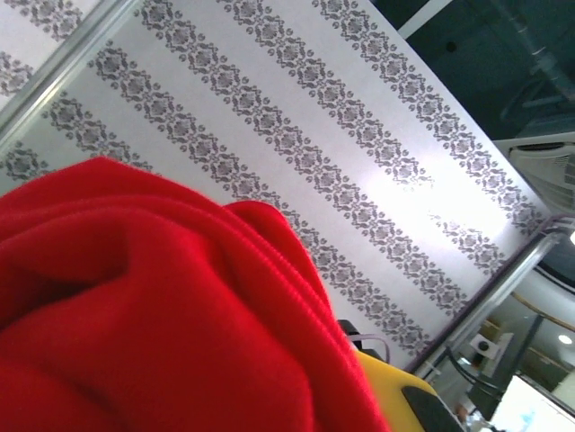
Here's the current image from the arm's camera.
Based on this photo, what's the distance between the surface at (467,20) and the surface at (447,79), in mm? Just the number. 419
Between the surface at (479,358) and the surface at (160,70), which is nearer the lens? surface at (160,70)
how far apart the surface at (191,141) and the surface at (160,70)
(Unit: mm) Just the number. 151
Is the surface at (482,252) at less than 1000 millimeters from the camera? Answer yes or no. yes
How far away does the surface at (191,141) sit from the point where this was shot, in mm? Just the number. 730
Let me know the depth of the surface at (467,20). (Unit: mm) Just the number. 2580
